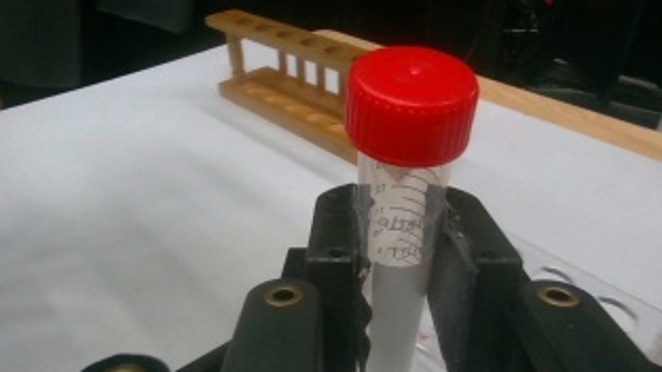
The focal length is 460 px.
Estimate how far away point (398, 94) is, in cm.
5.8
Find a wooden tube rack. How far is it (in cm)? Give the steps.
Position in the image: (284, 94)
Edges: (270, 120), (299, 29)
Size in pixels = √((299 - 270)² + (120 - 29)²) = 96 px
Real size ≈ 9.1 cm
Distance from the camera = focal length × real size / size in pixels = 460 × 9.1 / 96 = 43.6 cm
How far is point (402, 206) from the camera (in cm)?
7.1
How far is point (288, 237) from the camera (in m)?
0.317
